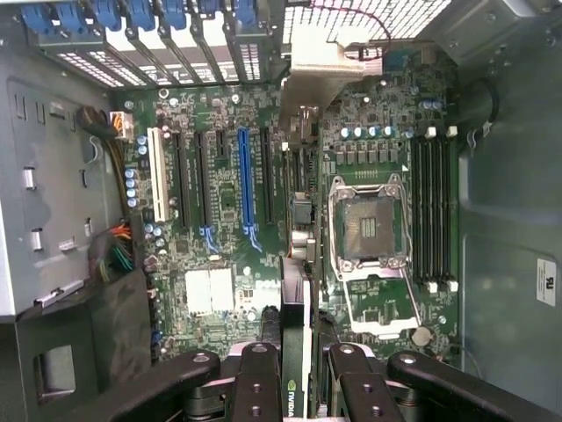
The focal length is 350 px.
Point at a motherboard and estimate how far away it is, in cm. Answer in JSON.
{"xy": [221, 184], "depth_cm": 33.2}
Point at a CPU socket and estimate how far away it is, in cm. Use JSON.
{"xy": [367, 221], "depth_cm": 33.8}
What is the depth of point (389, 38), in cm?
28.3
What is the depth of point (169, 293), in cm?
34.1
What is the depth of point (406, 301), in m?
0.347
